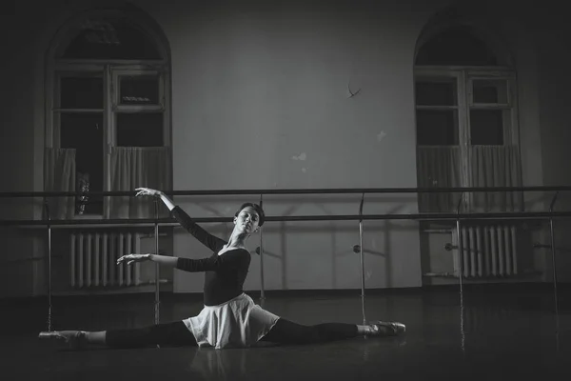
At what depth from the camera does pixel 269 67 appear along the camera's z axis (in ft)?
16.1

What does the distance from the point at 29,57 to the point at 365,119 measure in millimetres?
3322

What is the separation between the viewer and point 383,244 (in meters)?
4.83

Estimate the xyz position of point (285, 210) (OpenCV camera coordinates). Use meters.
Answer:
(0.00, 0.19, 4.79)

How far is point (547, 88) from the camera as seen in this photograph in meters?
5.29

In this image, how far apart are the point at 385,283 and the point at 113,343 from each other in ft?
10.0

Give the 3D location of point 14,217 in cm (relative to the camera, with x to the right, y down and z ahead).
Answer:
(-253, 25, 470)

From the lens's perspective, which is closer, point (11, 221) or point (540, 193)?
point (11, 221)

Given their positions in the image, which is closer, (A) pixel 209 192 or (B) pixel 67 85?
(A) pixel 209 192

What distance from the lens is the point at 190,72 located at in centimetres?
486

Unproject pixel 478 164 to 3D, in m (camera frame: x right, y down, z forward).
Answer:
(2.01, -0.27, 5.24)

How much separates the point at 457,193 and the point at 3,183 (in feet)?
14.5

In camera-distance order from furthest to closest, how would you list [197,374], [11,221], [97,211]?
[97,211]
[11,221]
[197,374]

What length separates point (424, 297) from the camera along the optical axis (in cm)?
435

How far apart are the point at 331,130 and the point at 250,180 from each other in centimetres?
92

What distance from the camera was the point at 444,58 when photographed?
545cm

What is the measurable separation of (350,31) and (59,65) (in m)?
2.92

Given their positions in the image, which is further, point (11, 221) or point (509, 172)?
point (509, 172)

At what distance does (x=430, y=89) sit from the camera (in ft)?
17.9

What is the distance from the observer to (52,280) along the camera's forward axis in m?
4.81

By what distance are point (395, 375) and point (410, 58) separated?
3.85 m

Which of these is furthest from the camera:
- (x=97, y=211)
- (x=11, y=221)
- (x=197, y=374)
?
(x=97, y=211)

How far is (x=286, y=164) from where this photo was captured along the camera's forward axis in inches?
190
